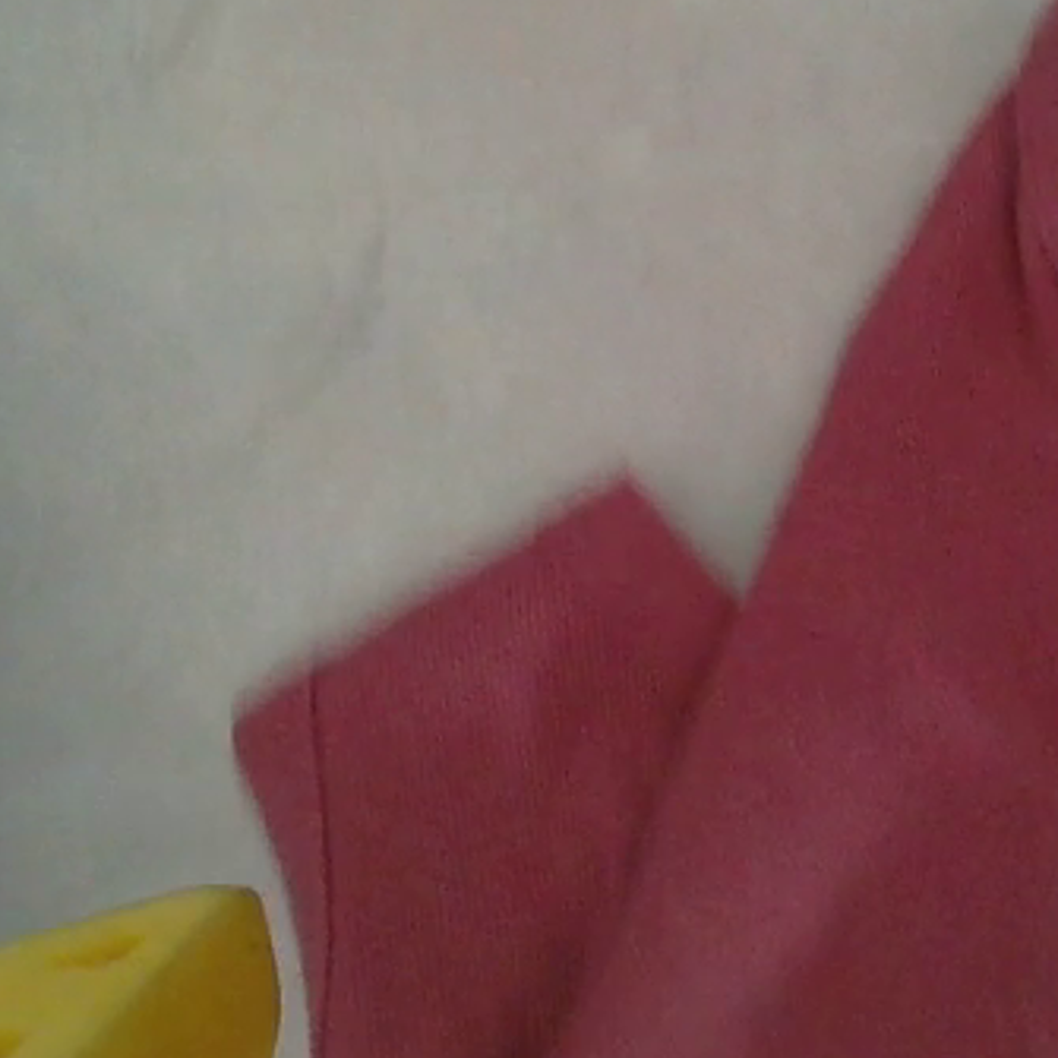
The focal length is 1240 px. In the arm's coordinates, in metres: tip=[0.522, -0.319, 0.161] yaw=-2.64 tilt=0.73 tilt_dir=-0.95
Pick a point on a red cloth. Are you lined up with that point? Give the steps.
Red cloth: at (705, 914)
Spot straight below the gripper: (766, 878)
Gap right in the picture ≈ -0.011 m
Gap up in the picture ≈ -0.006 m
Picture right, in the arm's axes = (cos(yaw), sin(yaw)) = (cos(-2.64), sin(-2.64)) = (-0.877, -0.481)
Picture up, in the arm's axes = (-sin(yaw), cos(yaw)) = (0.481, -0.877)
Move = gap right × picture right + gap up × picture up = -0.011 × (-0.877, -0.481) + (-0.006) × (0.481, -0.877) = (0.007, 0.011) m
Goal = tip + move = (0.522, -0.319) + (0.007, 0.011) = (0.529, -0.308) m
Length of the move = √(0.007² + 0.011²) = 0.013 m
Lined up (within 0.02 m)? 0.013 < 0.02, so yes
